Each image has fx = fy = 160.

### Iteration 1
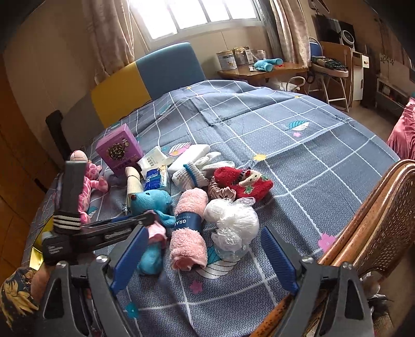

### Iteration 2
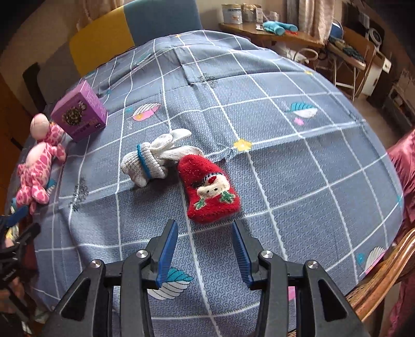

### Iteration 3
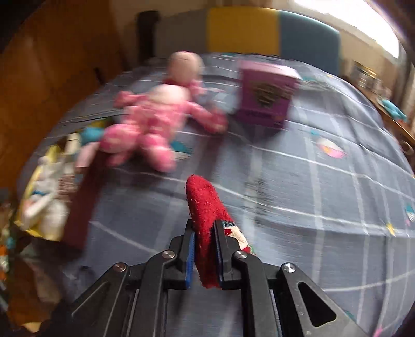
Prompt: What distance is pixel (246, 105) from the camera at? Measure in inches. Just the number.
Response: 10.1

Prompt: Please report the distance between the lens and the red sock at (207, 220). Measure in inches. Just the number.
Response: 4.3

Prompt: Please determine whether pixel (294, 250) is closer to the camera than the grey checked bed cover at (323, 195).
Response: yes

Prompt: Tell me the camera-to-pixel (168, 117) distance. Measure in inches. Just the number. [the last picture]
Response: 9.1

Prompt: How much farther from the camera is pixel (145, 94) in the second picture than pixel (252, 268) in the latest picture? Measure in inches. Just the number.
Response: 10.6

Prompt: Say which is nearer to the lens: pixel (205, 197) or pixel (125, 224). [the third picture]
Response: pixel (205, 197)

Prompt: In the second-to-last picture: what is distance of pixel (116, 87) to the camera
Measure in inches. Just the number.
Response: 16.3

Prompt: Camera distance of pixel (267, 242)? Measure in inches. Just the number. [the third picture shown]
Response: 6.5

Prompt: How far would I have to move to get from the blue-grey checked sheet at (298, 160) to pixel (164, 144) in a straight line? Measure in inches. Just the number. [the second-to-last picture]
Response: 7.6

